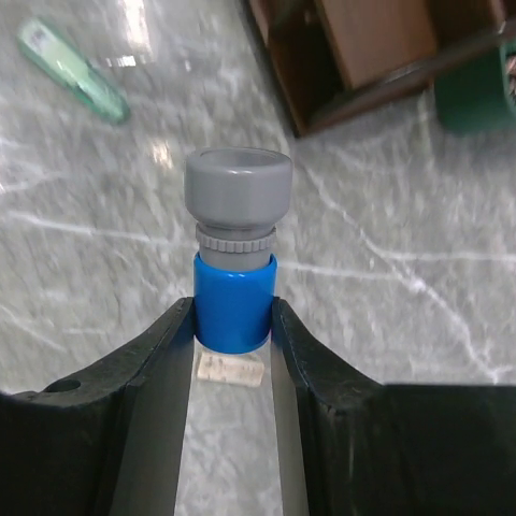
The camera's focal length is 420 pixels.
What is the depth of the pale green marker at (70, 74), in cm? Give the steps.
Physical size ≈ 2.5 cm
Edges: (62, 84), (85, 59)
Size in pixels = √((85 − 62)² + (84 − 59)²) = 34 px
Depth = focal length × physical size / size in pixels = 420 × 2.5 / 34 = 30.9 cm
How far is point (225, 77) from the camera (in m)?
0.342
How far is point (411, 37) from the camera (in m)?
0.289
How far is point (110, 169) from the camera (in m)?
0.320
